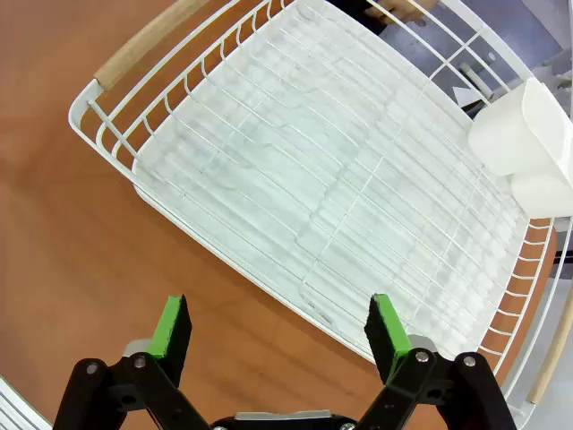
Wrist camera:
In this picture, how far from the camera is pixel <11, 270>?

0.258 metres

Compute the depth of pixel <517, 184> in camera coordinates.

0.347 metres

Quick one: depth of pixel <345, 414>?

0.310 metres

